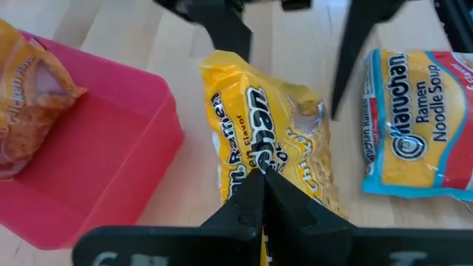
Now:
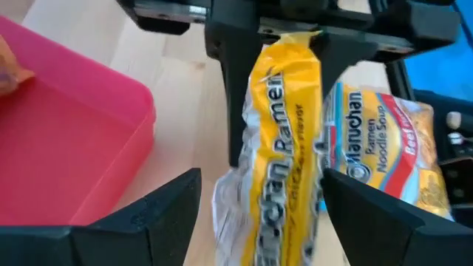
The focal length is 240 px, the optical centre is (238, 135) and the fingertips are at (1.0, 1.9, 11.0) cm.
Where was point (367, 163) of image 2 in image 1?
[420, 133]
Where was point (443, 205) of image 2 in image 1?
out of view
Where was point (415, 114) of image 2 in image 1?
out of view
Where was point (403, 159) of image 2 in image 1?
[469, 123]
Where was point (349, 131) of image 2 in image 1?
[394, 101]
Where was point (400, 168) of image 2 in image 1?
[465, 133]
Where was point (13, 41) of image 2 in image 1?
[71, 65]
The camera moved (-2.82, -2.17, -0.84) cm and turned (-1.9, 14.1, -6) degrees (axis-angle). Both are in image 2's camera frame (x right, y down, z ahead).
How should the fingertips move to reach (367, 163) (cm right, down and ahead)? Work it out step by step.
Match in image 1: (420, 133)
Lens distortion: small
Without the rotation = (420, 133) rotated by (1.9, -14.1, 6) degrees = (340, 139)
Parallax in x = 340 − 367 = -27 px
Pixels from centre = 340 − 238 = 102 px
Depth = (focal length × move right − pixels from centre × move ahead) ÷ parallax = (240 × (-2.82) − 102 × (-0.84)) ÷ (-27) = (-676.8 − (-85.68)) ÷ (-27) = -591.12 ÷ (-27) = 21.9 cm
Right of the camera = (x − centre x) × depth ÷ focal length = (367 − 238) × 21.9 ÷ 240 = 11.8 cm
Down from the camera = (y − centre y) × depth ÷ focal length = (163 − 135) × 21.9 ÷ 240 = 2.6 cm
Offset = (right, down, depth) − fingertips = (11.8, 2.6, 21.9) − (1.0, 1.9, 11.0) = (10.8, 0.7, 10.9) cm
Between the fingers? no
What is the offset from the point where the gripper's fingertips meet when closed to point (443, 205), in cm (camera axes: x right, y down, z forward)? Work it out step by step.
Match in image 1: out of view, so can't triangulate
Depth by eye ≈ 21.1 cm
Right of the camera ≈ 18.2 cm
Down from the camera ≈ 6.2 cm
Offset = (right, down, depth) − fingertips = (18.2, 6.2, 21.1) − (1.0, 1.9, 11.0) = (17.2, 4.3, 10.1) cm
Between the fingers? no
